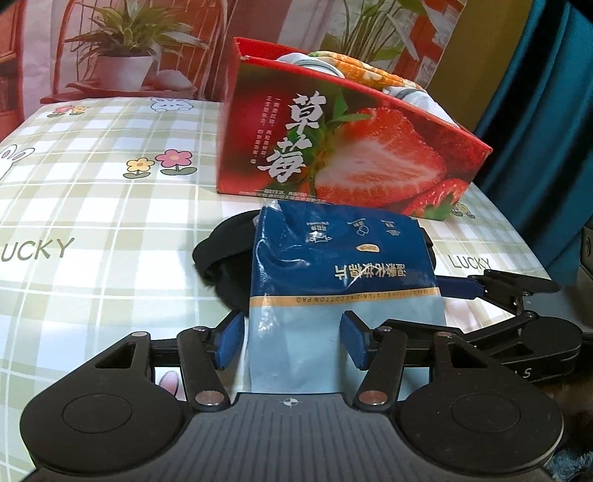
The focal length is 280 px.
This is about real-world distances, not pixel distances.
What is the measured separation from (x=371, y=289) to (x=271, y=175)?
15.5 centimetres

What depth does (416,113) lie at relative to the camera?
213mm

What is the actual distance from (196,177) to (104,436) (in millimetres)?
257

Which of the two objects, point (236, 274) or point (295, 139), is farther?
point (295, 139)

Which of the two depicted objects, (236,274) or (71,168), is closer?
(236,274)

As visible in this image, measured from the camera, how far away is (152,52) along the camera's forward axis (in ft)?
1.374

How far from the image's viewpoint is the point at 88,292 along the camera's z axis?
0.492 feet

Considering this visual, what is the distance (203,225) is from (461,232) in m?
0.341

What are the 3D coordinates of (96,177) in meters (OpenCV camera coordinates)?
(-0.198, -0.069, 0.225)

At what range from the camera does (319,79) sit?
0.185m

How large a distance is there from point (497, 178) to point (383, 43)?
20.04 inches

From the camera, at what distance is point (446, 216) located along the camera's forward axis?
1.107 feet

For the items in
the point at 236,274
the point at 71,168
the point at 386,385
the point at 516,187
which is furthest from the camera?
the point at 516,187

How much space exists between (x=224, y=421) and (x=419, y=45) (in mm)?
737

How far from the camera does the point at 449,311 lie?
22.8 centimetres

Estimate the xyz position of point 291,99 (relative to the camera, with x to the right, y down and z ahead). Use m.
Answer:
(0.002, -0.115, 0.195)

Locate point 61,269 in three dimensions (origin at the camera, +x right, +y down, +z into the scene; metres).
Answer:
(-0.170, 0.018, 0.152)

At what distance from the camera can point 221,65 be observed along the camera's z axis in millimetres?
483

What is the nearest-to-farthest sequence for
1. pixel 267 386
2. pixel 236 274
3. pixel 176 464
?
pixel 176 464, pixel 267 386, pixel 236 274

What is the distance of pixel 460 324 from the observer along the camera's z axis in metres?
0.219

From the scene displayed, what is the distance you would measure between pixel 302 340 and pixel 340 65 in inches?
11.34

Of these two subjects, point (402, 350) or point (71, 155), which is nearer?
point (402, 350)

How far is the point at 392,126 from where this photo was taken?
22.3 centimetres
